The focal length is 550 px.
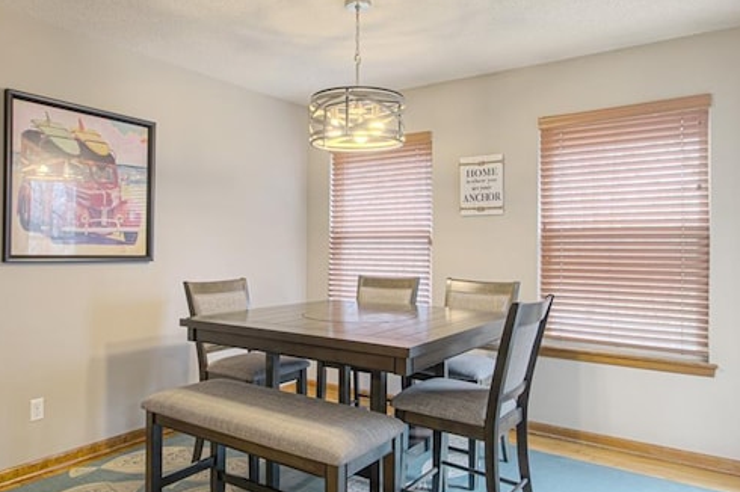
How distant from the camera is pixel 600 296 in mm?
3473

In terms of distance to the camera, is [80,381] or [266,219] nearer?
[80,381]

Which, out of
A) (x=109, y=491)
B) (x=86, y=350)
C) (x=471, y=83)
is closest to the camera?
(x=109, y=491)

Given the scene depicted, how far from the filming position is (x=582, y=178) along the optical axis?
3558mm

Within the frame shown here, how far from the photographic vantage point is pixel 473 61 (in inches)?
143

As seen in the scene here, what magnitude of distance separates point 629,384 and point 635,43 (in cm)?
206

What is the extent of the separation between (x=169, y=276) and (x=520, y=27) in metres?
2.69

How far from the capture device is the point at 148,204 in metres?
3.54

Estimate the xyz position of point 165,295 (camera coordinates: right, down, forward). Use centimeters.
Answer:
(-138, 33, 366)

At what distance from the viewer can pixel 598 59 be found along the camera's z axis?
3.49m

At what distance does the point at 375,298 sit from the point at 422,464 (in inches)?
42.7

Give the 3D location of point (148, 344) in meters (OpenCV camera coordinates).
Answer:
(-1.45, 0.65, 3.56)

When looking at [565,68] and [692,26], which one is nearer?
[692,26]

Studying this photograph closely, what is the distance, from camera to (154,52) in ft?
11.4

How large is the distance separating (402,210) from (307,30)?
5.59ft

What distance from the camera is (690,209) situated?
3179mm

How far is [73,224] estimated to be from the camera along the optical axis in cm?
312

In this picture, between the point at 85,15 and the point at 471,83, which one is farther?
the point at 471,83

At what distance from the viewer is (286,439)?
1847 millimetres

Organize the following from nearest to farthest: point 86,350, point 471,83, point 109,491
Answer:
1. point 109,491
2. point 86,350
3. point 471,83

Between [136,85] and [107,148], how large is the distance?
48 centimetres

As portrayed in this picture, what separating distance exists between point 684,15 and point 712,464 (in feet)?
8.08

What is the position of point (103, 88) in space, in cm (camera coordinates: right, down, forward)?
(-161, -95, 331)
